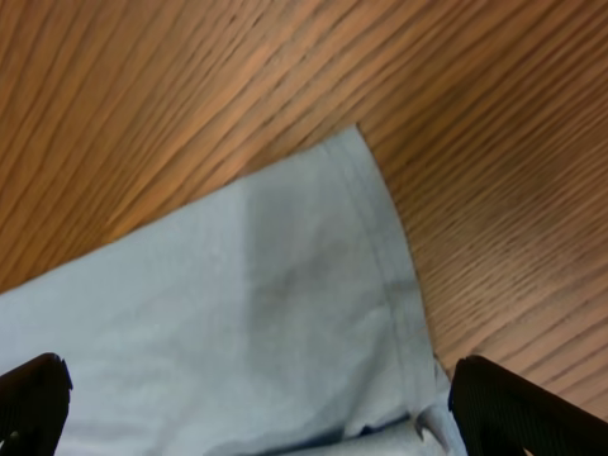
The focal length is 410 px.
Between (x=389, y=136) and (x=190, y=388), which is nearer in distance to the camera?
(x=389, y=136)

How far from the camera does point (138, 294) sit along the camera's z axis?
0.722 ft

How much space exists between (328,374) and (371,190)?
0.101 m

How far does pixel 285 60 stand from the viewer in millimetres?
175

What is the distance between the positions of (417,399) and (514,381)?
0.493 ft

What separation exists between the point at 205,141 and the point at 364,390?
15.2cm

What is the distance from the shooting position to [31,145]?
0.200 meters

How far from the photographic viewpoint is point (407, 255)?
195 millimetres

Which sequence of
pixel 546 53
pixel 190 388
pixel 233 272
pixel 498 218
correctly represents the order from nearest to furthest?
pixel 546 53, pixel 498 218, pixel 233 272, pixel 190 388

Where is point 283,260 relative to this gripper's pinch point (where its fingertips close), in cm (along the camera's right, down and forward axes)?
(0.0, -1.9, 10.9)

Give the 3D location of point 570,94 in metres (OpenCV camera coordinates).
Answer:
(0.102, -0.051, 0.168)

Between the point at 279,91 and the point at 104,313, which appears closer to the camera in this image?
the point at 279,91

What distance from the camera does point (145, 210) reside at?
0.670ft

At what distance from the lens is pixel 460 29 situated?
16.5 centimetres

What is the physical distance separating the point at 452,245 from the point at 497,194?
1.10 inches

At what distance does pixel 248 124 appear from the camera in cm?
18.5

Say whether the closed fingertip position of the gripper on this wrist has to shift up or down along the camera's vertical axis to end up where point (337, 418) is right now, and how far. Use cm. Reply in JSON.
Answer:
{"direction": "down", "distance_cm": 7.0}

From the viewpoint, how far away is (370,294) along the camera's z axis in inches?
8.01

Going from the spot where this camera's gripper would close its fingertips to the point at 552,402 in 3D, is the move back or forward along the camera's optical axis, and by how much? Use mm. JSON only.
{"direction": "back", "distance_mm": 20}

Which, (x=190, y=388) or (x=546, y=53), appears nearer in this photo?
(x=546, y=53)

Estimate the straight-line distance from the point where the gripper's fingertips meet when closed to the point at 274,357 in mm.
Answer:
132

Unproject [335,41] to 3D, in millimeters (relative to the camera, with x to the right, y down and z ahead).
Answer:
(12, -77, 171)

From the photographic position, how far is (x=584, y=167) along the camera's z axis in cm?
17.6

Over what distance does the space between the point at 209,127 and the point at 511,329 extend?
16.9cm

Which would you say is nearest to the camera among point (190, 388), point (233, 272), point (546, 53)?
point (546, 53)

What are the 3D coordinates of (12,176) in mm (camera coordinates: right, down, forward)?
(-159, -28, 207)

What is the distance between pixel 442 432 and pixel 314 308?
9.5 cm
